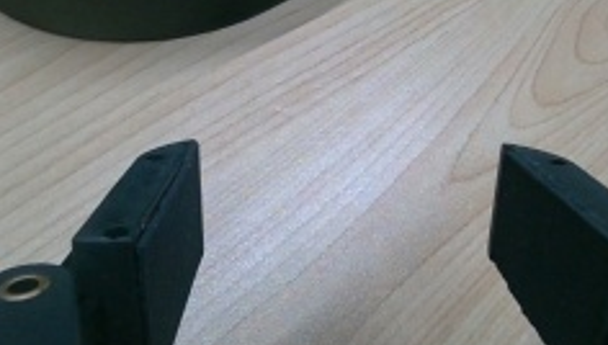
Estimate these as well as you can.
| sensor-to-spot at pixel x=148, y=279 distance | 7.2 centimetres |
| the spot at pixel x=604, y=230 depth (from camera) | 7.1 centimetres |
| the spot at pixel x=426, y=240 distance from lens | 14.9 centimetres |
| the spot at pixel x=135, y=3 vs the spot at pixel x=217, y=256 closest | the spot at pixel x=217, y=256 |
